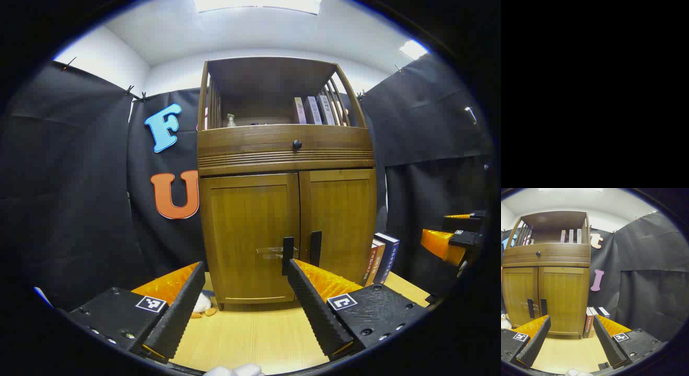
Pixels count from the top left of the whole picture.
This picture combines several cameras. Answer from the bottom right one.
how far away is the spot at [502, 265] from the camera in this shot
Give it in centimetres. 25.4
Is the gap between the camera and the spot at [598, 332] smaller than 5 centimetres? no
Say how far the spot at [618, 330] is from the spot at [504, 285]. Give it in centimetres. 60.8
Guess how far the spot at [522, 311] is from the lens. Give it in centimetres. 34.4
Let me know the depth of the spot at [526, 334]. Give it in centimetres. 5.2
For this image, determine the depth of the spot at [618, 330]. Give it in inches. 3.8
